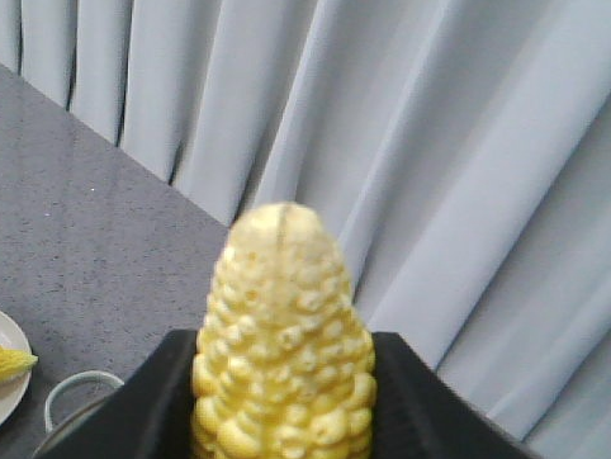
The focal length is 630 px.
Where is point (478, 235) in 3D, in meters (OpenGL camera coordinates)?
(0.179, -0.006, -0.658)

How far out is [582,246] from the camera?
63.1 cm

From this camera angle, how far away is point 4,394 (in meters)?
0.594

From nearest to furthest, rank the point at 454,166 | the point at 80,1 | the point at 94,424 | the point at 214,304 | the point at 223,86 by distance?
1. the point at 94,424
2. the point at 214,304
3. the point at 454,166
4. the point at 223,86
5. the point at 80,1

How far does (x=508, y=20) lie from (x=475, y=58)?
44 mm

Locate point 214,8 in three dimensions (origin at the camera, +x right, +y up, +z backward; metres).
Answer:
(-0.114, 0.277, -0.781)

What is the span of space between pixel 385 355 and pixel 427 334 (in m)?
0.666

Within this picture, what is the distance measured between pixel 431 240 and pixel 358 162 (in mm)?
127

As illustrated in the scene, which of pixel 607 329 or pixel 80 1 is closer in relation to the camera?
pixel 607 329

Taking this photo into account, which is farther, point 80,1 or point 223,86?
point 80,1

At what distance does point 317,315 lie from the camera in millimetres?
100

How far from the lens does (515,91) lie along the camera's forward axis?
0.589 metres

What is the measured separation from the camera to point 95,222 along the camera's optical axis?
0.830m

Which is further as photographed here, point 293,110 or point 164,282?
point 164,282

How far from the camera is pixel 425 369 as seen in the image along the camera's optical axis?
10.4cm

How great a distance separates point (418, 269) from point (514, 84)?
23.3cm

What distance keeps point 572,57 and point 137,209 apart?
578mm

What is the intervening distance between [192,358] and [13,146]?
91.5cm

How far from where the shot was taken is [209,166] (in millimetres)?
857

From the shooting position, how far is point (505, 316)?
0.713m

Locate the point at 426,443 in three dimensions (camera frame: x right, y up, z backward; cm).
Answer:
(1.5, -2.7, -8.2)

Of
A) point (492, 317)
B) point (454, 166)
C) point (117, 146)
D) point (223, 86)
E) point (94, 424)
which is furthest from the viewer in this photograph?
point (117, 146)

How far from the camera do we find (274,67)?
74.8cm
